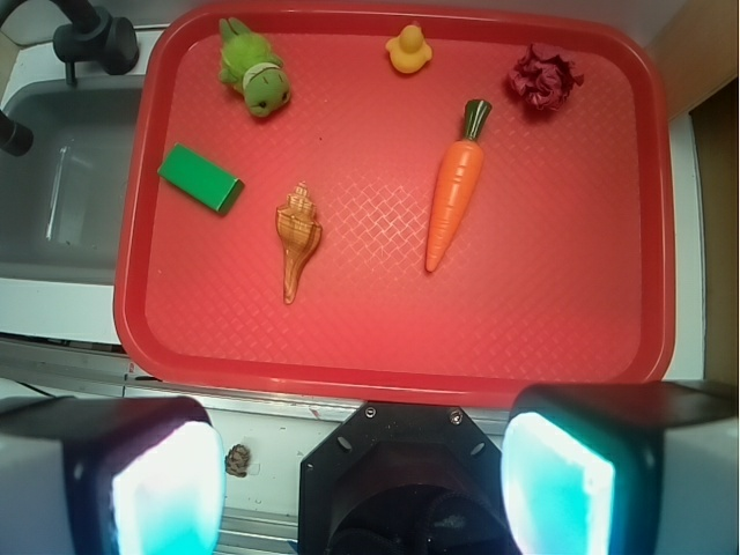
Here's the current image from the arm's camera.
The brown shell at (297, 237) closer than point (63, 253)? Yes
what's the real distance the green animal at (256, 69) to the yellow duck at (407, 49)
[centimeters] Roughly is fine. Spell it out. Twelve centimetres
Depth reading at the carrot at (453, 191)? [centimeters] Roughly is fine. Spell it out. Twenty-eight centimetres
